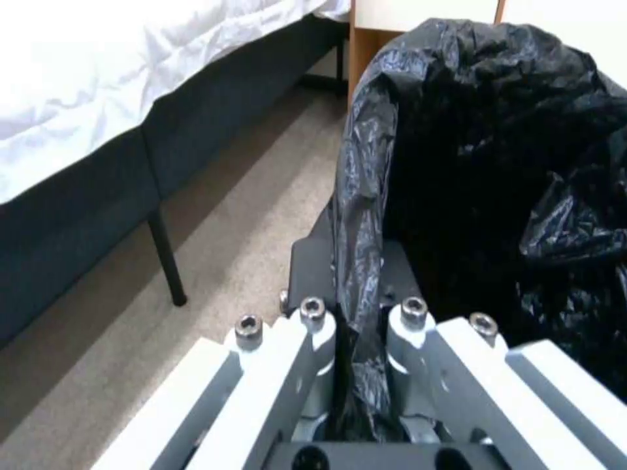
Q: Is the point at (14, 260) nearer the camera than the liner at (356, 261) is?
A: No.
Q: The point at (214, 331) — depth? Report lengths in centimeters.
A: 61.9 centimeters.
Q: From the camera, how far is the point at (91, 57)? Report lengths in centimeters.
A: 34.0 centimeters.
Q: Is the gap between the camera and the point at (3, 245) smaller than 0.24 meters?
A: No.
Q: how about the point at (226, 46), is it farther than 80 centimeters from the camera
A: No.
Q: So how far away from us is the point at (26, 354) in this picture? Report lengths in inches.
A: 23.2 inches.
